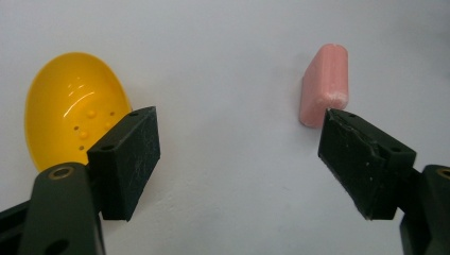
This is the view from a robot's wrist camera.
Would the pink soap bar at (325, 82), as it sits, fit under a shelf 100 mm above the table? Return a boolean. True
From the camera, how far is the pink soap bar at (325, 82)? 214 mm.
